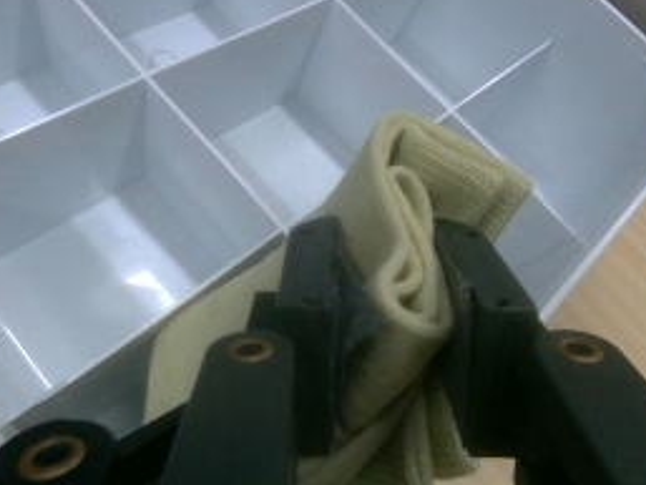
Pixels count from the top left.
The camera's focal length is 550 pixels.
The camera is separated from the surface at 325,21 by 20.7 cm.
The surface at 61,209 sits 18.3 cm from the camera.
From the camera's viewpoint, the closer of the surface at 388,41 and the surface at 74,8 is the surface at 74,8.
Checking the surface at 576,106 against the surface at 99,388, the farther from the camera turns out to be the surface at 576,106.
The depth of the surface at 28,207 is 17.0 cm.
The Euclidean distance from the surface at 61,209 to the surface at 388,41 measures 17.2 cm.
